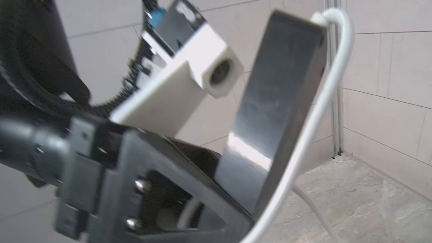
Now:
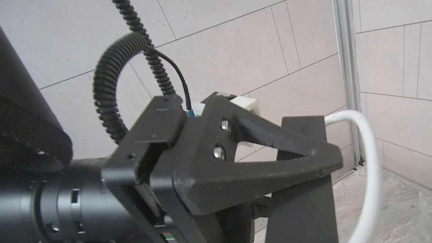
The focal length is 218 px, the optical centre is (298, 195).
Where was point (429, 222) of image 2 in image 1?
[387, 204]
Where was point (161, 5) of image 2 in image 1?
out of view
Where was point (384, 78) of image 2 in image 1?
[363, 77]
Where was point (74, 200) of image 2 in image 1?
moved
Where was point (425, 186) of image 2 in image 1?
[390, 176]
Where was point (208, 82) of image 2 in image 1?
hidden
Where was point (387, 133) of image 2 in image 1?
[363, 127]
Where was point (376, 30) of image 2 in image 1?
[359, 34]
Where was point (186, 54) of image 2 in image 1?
hidden
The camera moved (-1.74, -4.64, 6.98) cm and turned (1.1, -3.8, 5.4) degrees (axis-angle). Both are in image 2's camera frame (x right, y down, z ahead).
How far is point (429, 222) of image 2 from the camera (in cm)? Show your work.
In image 1: (387, 204)
Lens distortion: small
Corrected for the turn = (387, 204) rotated by (-1.1, 3.8, -5.4) degrees = (405, 199)
Shift in x = 405 - 429 = -24 px
Pixels from centre = 405 - 298 = 107 px
Depth = (focal length * move right - pixels from centre * move ahead) / shift = (218 * (-1.74) - 107 * 6.98) / (-24) = (-379.32 - 746.86) / (-24) = -1126.18 / (-24) = 46.9 cm
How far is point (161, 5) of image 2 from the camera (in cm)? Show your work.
In image 1: out of view, so can't triangulate
Depth by eye ~ 39.3 cm
